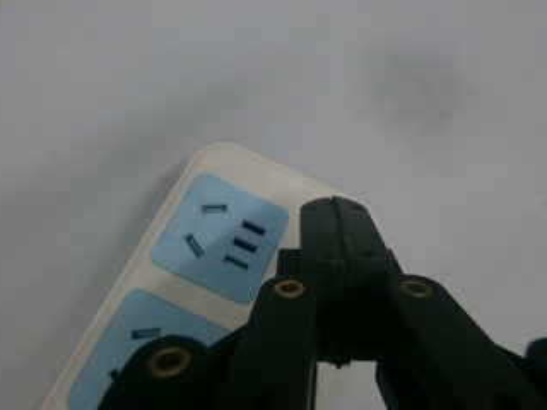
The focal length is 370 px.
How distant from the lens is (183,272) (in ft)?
0.375

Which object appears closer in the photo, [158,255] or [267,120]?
[158,255]

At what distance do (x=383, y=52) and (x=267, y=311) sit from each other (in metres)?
0.172

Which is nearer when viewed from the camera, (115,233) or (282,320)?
(282,320)

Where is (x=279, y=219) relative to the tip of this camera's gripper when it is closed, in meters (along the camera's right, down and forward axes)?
(-0.014, -0.003, 0.011)

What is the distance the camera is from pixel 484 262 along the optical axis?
0.520 feet

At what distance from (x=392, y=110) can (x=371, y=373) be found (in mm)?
121

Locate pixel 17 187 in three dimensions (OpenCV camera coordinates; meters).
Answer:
(-0.099, -0.007, 0.149)

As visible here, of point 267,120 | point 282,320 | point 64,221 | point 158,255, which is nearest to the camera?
point 282,320

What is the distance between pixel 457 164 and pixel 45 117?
185mm

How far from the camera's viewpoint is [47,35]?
17.4 centimetres

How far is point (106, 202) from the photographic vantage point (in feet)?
0.493

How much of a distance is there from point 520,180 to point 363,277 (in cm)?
14.4

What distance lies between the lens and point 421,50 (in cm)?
19.5

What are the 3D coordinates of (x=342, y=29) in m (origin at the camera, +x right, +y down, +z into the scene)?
(0.037, -0.093, 0.194)

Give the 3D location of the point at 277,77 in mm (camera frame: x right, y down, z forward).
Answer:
(2, -62, 179)

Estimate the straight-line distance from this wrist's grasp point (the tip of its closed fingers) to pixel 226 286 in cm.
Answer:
3.5

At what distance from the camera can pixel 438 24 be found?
0.203 m

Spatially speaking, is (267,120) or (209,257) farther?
(267,120)

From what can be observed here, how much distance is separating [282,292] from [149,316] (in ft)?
0.184

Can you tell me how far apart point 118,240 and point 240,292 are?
0.060 m

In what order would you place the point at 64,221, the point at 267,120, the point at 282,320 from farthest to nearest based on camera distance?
the point at 267,120
the point at 64,221
the point at 282,320

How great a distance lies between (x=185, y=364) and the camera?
0.184 ft

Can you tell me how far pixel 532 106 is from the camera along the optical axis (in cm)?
19.1

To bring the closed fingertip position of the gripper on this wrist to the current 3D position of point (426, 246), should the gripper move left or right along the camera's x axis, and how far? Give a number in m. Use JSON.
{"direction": "right", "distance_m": 0.050}

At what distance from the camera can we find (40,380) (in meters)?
0.128

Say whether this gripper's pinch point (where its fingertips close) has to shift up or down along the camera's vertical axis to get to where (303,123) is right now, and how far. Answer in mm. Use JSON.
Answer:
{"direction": "up", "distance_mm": 45}
